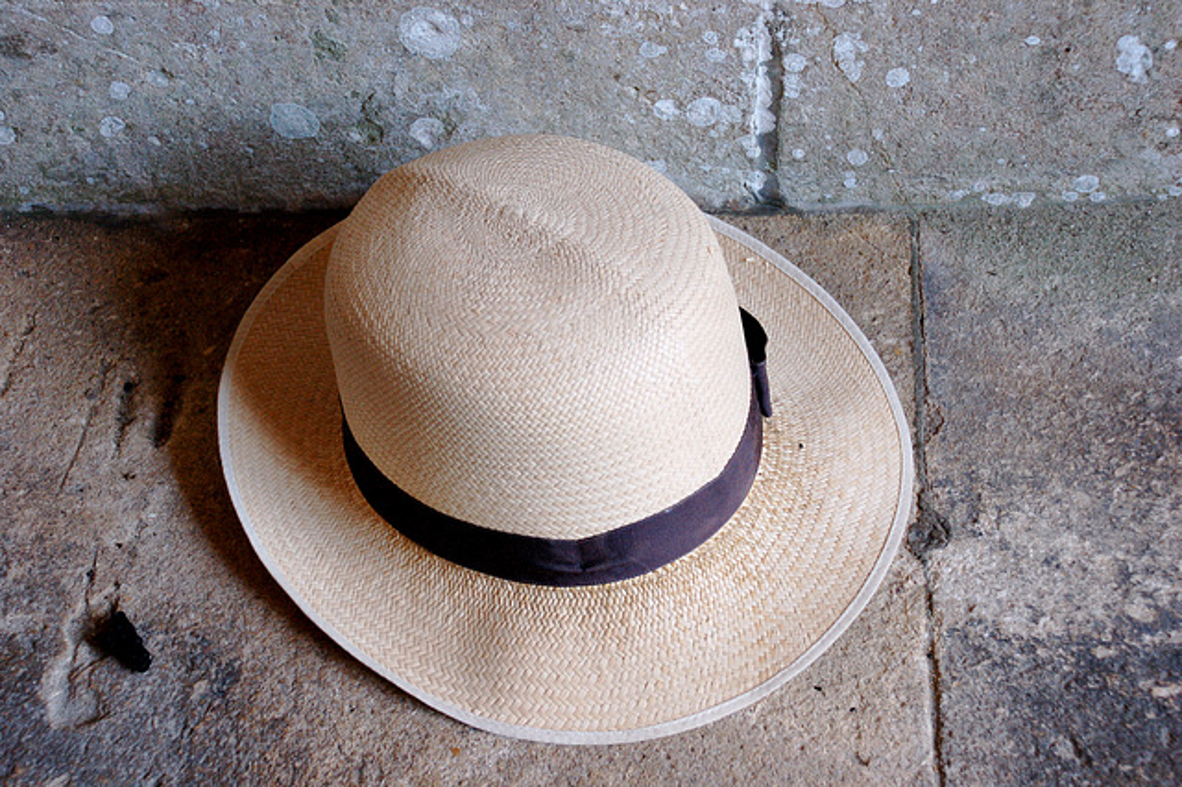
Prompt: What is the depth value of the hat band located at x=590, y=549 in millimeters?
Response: 562 millimetres

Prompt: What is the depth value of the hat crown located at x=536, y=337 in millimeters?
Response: 520 millimetres

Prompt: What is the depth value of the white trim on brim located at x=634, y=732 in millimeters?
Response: 575 millimetres

